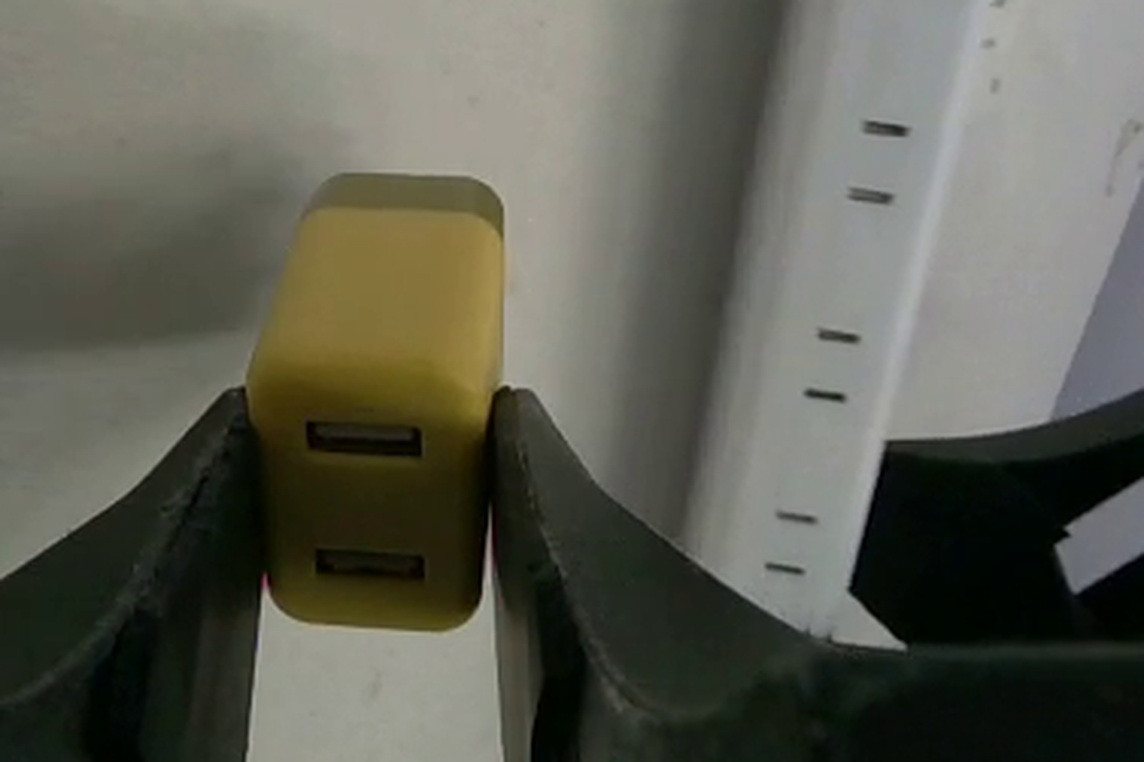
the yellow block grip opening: 1.0 inches
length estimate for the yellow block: 2.1 inches
